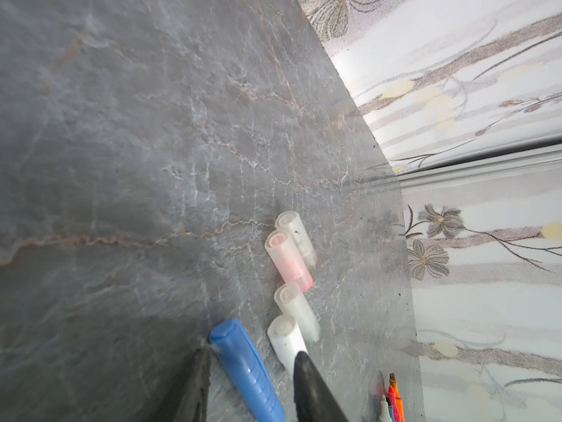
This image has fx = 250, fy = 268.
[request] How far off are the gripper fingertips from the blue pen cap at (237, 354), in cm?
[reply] 0.6 cm.
